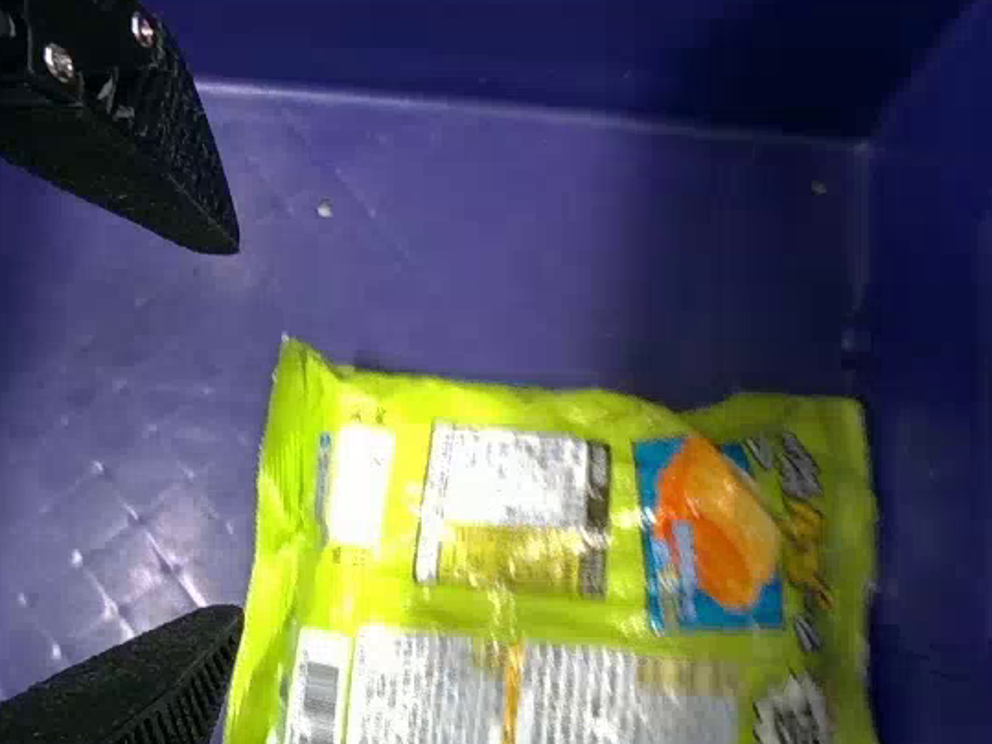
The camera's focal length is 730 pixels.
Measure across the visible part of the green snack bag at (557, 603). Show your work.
Physical size ≈ 23.2 cm
Endpoints: (252, 574), (867, 634)
Size in the image = √((867 - 252)² + (634 - 574)²) = 618 px
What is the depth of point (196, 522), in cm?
29.9
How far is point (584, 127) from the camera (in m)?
0.337
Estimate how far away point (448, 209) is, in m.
0.328
